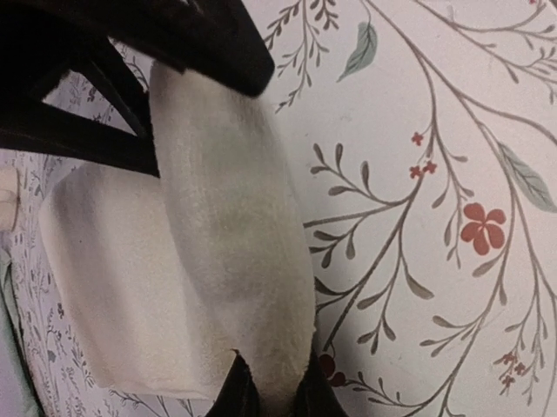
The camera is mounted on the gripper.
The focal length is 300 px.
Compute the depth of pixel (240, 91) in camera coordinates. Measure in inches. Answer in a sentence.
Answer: Relative to the camera, pixel (240, 91) sits at a depth of 2.5 inches.
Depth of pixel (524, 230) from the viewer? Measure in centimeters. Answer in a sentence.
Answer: The range from the camera to pixel (524, 230) is 6.9 centimeters.
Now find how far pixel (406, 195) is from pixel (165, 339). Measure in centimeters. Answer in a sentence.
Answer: Taking depth into account, pixel (165, 339) and pixel (406, 195) are 12.7 centimeters apart.
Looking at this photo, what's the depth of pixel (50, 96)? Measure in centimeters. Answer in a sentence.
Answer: Relative to the camera, pixel (50, 96) sits at a depth of 27.6 centimeters.
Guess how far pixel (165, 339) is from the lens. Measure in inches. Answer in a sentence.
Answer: Along the camera's viewing axis, pixel (165, 339) is 5.2 inches out.
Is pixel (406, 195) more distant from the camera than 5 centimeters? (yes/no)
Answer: yes
